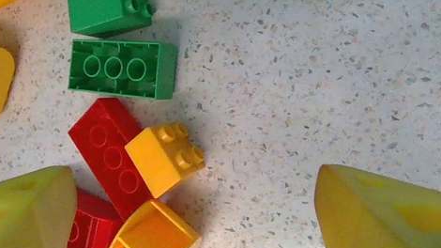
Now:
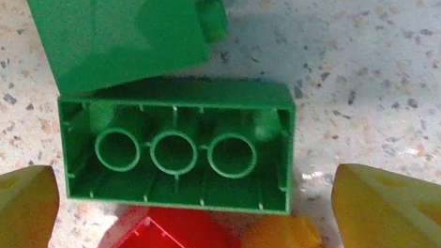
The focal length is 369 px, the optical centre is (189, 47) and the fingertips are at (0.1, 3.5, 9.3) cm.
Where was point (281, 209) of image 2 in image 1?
[152, 96]
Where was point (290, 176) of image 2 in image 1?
[158, 78]
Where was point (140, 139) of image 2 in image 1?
[101, 60]
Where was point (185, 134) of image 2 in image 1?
[118, 58]
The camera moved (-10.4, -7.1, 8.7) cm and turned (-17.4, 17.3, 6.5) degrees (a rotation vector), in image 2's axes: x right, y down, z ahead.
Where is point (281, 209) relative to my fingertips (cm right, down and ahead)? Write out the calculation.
Match in image 1: (152, 96)
Lens distortion: small
Corrected for the turn = (152, 96) rotated by (17.4, -17.3, -6.5) degrees = (31, -7)
Shift in x = 31 - 281 = -250 px
Pixels from centre = 31 - 189 = -158 px
Depth = (focal length · move right - pixels from centre · move ahead) / shift = (369 · (-10.4) - (-158) · 8.7) / (-250) = (-3837.6 - (-1374.6)) / (-250) = -2463 / (-250) = 9.9 cm
Right of the camera = (x - centre x) · depth / focal length = (281 - 189) · 9.9 / 369 = 2.5 cm
Down from the camera = (y - centre y) · depth / focal length = (209 - 47) · 9.9 / 369 = 4.3 cm
From the fingertips = (right, down, depth) - fingertips = (2.5, 4.3, 9.9) - (0.1, 3.5, 9.3) = (2.4, 0.8, 0.6) cm
Would closing now pinch that exact spot? maybe
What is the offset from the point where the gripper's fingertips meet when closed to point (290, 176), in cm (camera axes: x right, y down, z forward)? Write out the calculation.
Match in image 1: (158, 78)
Lens distortion: small
Corrected for the turn = (158, 78) rotated by (17.4, -17.3, -6.5) degrees = (34, -28)
Shift in x = 34 - 290 = -256 px
Pixels from centre = 34 - 189 = -155 px
Depth = (focal length · move right - pixels from centre · move ahead) / shift = (369 · (-10.4) - (-155) · 8.7) / (-256) = (-3837.6 - (-1348.5)) / (-256) = -2489.1 / (-256) = 9.7 cm
Right of the camera = (x - centre x) · depth / focal length = (290 - 189) · 9.7 / 369 = 2.7 cm
Down from the camera = (y - centre y) · depth / focal length = (176 - 47) · 9.7 / 369 = 3.4 cm
From the fingertips = (right, down, depth) - fingertips = (2.7, 3.4, 9.7) - (0.1, 3.5, 9.3) = (2.6, -0.1, 0.4) cm
Would closing now pinch that exact spot? maybe
